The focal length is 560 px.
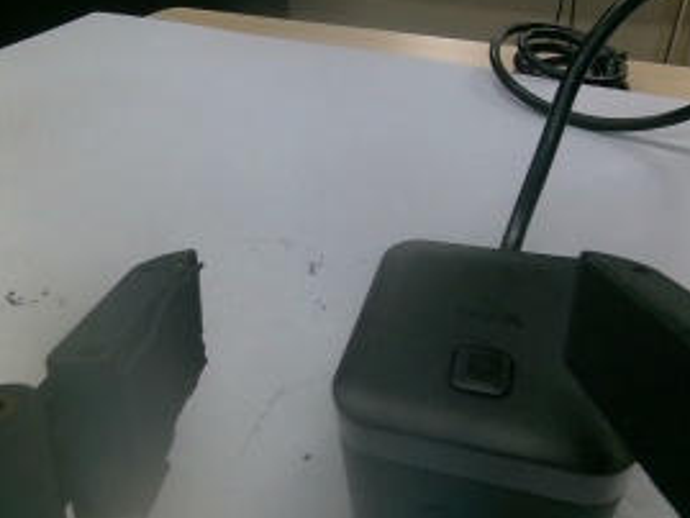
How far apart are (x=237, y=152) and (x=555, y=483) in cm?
26.0

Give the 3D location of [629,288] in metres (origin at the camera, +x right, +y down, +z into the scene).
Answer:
(0.040, 0.004, 0.080)

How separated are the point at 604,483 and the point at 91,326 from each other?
9.1 centimetres

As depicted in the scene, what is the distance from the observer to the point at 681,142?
0.285 m

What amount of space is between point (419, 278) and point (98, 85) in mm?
374

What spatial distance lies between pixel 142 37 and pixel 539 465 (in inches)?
20.34

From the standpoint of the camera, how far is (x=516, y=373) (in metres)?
0.115

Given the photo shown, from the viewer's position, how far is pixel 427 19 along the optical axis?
1.460m

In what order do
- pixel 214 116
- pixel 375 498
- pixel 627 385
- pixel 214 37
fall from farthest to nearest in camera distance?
pixel 214 37, pixel 214 116, pixel 375 498, pixel 627 385

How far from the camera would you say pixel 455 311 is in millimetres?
130

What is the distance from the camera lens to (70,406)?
0.225ft

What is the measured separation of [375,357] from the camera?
122 millimetres

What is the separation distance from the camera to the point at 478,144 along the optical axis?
0.302 metres

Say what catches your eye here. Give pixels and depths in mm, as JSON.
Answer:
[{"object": "square button", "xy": [483, 365], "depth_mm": 117}]

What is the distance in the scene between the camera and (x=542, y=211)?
0.828ft

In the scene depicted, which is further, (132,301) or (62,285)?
(62,285)

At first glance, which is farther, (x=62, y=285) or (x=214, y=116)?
(x=214, y=116)

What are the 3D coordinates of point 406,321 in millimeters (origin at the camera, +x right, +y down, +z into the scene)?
(14, 14, 129)
